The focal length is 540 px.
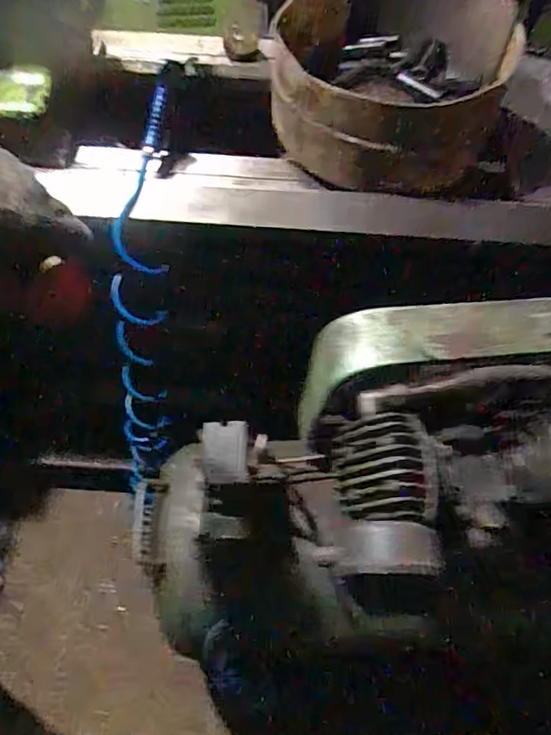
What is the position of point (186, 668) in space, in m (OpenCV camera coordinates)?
(-0.187, 0.632, 1.161)

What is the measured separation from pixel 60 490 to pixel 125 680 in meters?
0.418

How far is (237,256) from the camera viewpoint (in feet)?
2.482

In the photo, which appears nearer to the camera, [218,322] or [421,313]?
[421,313]

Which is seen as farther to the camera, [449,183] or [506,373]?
[449,183]

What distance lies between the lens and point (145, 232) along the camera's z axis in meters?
0.724

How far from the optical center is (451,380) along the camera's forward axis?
23.46 inches

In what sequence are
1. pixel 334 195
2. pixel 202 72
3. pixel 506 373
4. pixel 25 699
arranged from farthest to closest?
1. pixel 25 699
2. pixel 202 72
3. pixel 334 195
4. pixel 506 373

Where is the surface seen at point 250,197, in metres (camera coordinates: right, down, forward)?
(-0.033, -0.225, 0.708)

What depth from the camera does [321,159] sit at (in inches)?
27.61

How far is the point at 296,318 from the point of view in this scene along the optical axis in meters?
0.862

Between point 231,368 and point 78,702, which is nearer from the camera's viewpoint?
point 231,368

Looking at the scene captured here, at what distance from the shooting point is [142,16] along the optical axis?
0.770 metres

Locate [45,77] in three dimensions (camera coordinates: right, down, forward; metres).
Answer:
(-0.290, -0.366, 0.664)

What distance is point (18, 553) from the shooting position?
1.201 metres

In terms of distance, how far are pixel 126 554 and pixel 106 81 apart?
3.171 feet

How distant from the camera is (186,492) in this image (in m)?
0.856

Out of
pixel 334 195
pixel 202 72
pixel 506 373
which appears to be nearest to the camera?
pixel 506 373

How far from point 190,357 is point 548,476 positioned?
1.834 feet

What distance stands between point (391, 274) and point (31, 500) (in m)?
0.945

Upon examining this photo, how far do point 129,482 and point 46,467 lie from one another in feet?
0.614

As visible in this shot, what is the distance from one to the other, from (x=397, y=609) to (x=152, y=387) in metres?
0.552

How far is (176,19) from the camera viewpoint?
745 millimetres
